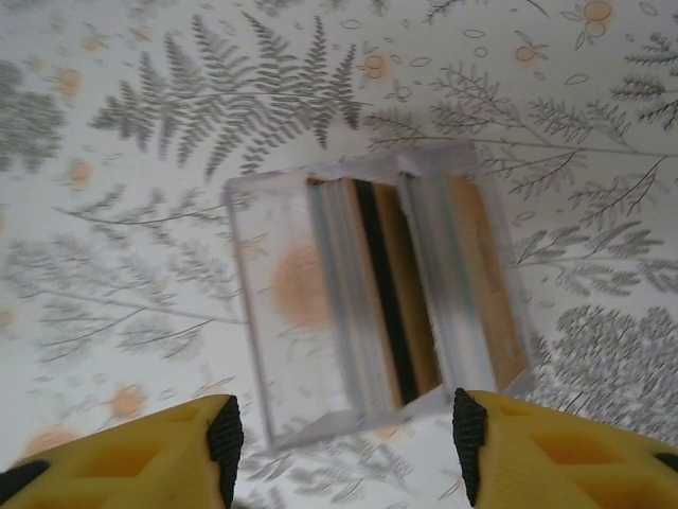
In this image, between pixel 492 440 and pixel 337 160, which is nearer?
pixel 492 440

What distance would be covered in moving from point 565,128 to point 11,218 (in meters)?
0.313

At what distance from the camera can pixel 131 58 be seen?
0.243 metres

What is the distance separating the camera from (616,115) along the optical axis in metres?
0.207

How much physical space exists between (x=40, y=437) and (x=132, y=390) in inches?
2.32

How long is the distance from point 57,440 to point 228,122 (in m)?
0.197

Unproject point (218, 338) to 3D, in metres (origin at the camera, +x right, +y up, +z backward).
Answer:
(-0.065, -0.045, -0.218)

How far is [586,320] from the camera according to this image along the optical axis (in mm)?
198

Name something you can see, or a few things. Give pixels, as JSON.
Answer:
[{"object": "cards", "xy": [482, 276]}, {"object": "clear stand", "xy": [286, 318]}]

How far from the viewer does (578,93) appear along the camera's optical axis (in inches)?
8.27

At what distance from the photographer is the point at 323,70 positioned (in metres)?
0.228

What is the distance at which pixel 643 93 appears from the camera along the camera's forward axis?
20.6 cm

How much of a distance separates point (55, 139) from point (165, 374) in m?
0.155

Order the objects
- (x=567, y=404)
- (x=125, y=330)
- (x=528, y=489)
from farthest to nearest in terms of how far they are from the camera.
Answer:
(x=125, y=330), (x=567, y=404), (x=528, y=489)

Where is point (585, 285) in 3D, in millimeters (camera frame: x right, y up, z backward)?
(118, -15, -199)

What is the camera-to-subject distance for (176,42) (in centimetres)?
24.1

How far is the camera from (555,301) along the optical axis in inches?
7.89

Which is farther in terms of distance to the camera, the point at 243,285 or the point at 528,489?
the point at 243,285
